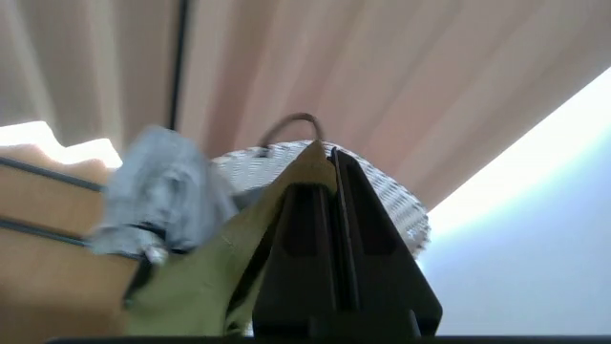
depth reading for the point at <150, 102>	31.3 inches
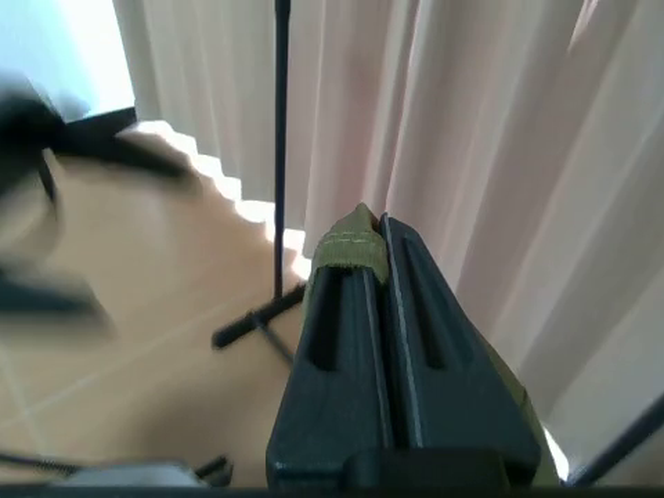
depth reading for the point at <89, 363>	41.1 inches
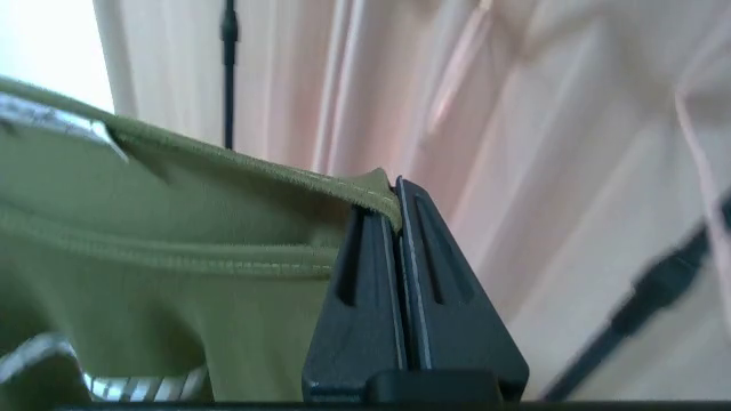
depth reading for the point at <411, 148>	26.4 inches
